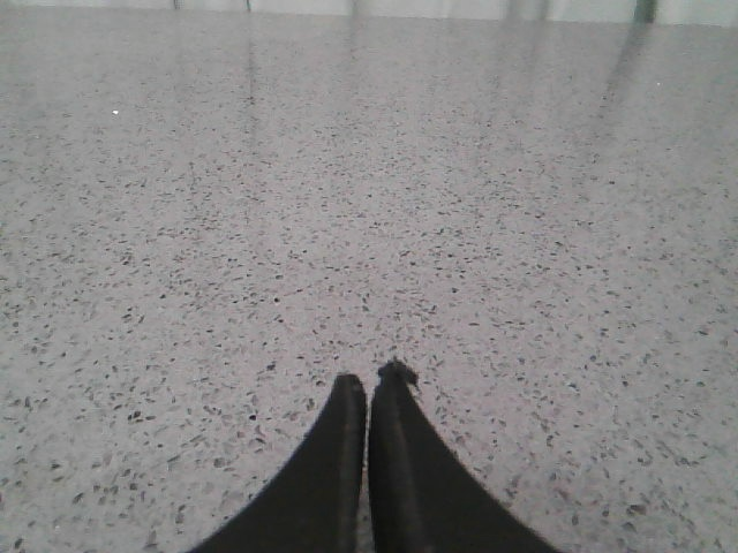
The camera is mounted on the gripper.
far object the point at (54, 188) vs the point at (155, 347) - The point at (54, 188)
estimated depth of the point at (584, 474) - 15 centimeters
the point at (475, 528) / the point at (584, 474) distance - 10 centimeters
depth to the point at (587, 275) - 23 centimeters
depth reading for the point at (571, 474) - 15 centimeters
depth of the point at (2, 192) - 26 centimeters
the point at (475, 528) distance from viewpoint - 7 centimeters
